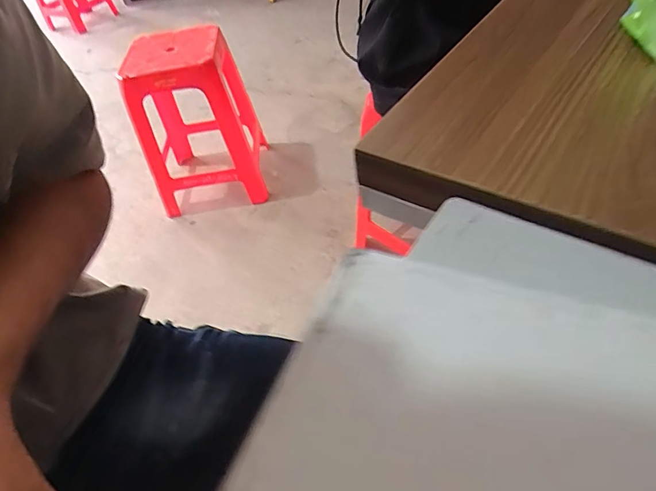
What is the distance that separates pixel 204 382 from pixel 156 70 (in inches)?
39.79

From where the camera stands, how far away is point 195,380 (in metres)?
0.395

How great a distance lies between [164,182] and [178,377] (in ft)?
3.414

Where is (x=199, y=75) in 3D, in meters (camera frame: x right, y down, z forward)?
(-0.326, -0.433, 1.104)

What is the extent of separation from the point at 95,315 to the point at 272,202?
39.71 inches

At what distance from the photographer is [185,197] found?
1.417 meters

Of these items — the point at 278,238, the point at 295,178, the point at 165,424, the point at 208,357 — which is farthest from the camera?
the point at 295,178

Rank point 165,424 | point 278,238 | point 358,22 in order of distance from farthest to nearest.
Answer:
point 278,238 → point 358,22 → point 165,424

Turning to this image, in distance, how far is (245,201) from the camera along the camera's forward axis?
1374 mm

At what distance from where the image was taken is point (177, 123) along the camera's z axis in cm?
148.3

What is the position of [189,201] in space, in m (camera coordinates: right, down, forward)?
(-0.454, -0.144, 1.422)

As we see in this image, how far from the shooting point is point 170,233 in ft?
4.337

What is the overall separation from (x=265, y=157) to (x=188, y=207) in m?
0.314

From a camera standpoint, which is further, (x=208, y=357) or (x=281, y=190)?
(x=281, y=190)

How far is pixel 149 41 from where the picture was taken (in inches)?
50.19

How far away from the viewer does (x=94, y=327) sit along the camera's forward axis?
376 millimetres

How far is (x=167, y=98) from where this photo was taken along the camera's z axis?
1403 millimetres

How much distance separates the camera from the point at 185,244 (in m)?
1.269

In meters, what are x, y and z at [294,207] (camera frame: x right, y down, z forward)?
(-0.104, -0.118, 1.340)

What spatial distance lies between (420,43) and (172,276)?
87.6 centimetres

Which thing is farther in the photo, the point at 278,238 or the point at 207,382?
the point at 278,238

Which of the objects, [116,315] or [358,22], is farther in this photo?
[358,22]

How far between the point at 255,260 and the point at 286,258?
0.085 m
